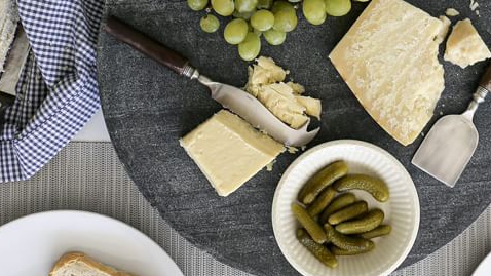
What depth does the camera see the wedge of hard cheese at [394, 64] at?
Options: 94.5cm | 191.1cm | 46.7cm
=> 94.5cm
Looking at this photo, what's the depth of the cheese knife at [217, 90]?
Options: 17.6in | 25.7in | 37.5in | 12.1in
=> 37.5in
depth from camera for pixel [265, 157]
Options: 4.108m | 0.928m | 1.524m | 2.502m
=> 0.928m
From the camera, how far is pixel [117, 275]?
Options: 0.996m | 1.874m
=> 0.996m
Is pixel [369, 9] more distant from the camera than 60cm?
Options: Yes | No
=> Yes
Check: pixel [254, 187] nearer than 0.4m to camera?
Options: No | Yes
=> No
